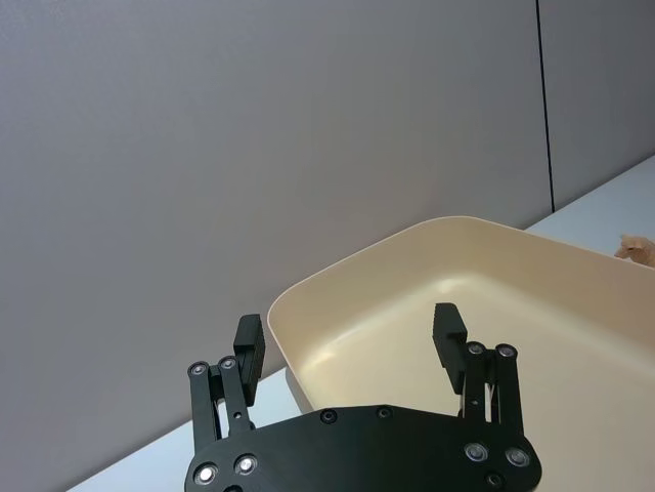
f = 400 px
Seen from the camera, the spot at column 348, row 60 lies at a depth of 37 cm.
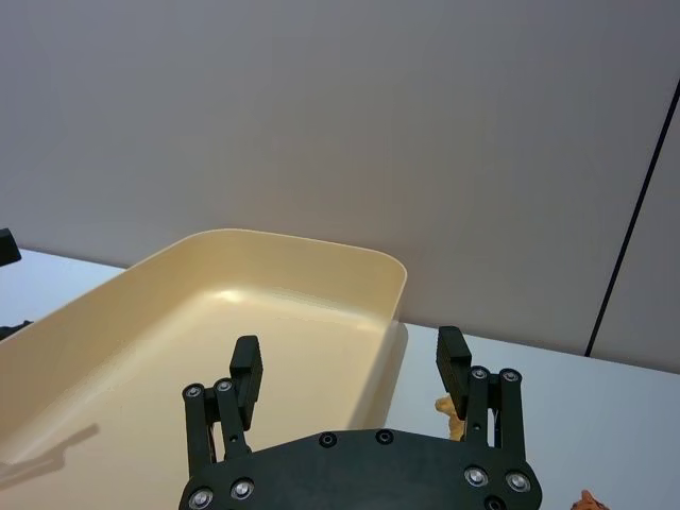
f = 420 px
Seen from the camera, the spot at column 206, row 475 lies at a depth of 11 cm.
